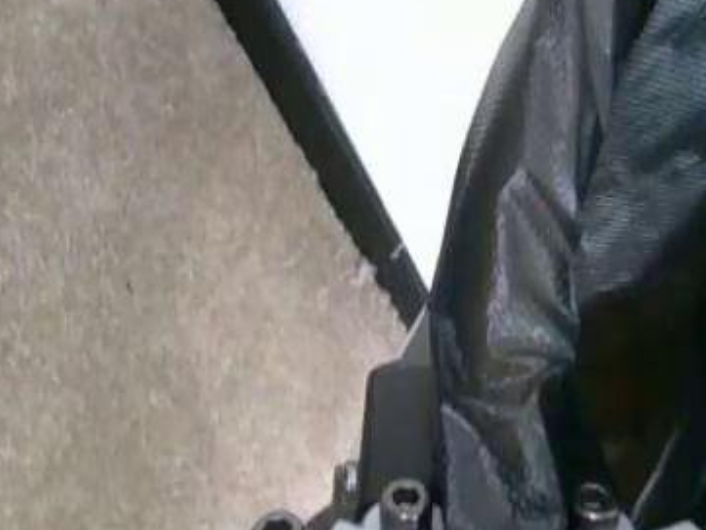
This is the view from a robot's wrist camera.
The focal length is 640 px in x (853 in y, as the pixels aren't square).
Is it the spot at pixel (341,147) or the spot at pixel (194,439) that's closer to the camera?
spot at pixel (194,439)

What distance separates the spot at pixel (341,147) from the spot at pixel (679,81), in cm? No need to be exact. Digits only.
45

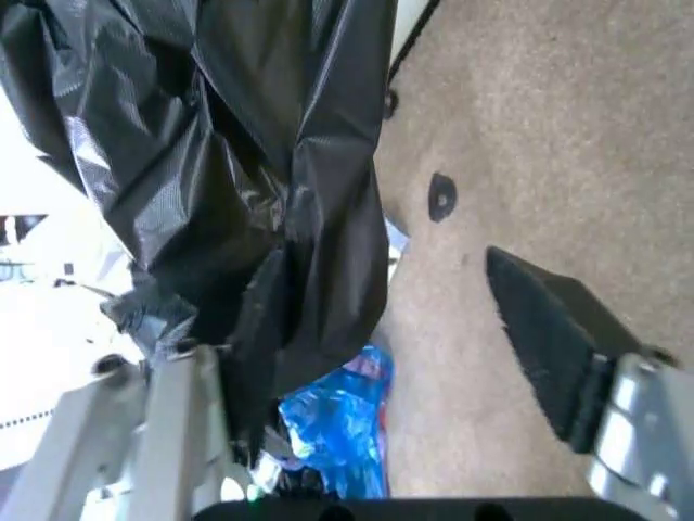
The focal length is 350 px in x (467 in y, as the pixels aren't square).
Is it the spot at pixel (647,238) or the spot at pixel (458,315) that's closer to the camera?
spot at pixel (647,238)

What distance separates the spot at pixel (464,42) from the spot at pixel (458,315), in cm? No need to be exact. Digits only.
33

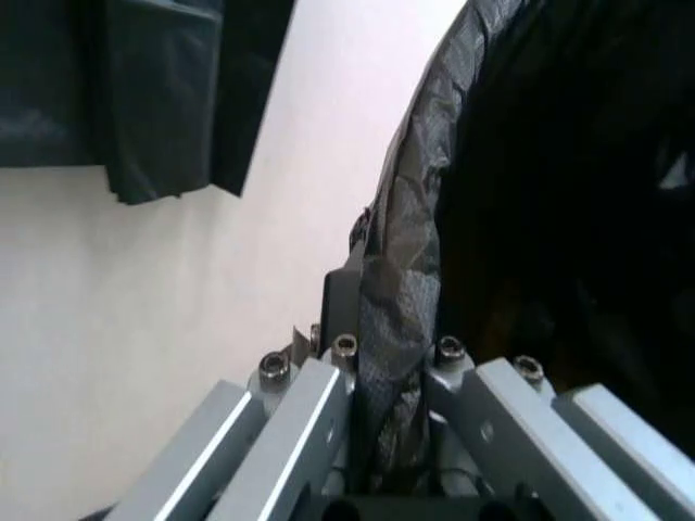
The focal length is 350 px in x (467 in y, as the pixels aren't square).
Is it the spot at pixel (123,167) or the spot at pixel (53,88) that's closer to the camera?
spot at pixel (53,88)

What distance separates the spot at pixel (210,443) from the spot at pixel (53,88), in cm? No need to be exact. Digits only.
28

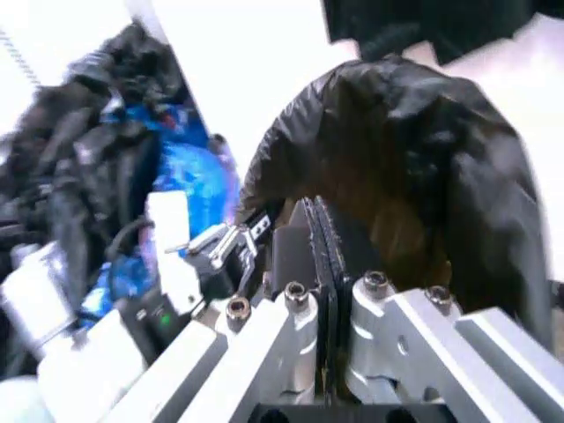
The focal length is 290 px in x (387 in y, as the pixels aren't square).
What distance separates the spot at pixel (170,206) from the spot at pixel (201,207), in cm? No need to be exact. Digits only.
26

